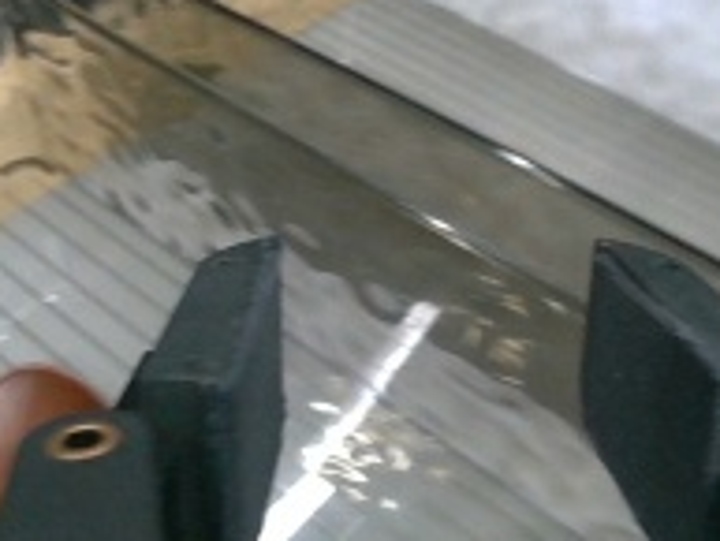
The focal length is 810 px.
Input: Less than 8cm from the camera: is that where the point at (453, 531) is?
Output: no
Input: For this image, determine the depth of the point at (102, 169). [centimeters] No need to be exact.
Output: 26
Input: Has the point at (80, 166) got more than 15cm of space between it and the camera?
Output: yes
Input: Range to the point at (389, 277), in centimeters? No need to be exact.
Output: 20
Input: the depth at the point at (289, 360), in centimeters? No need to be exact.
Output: 23
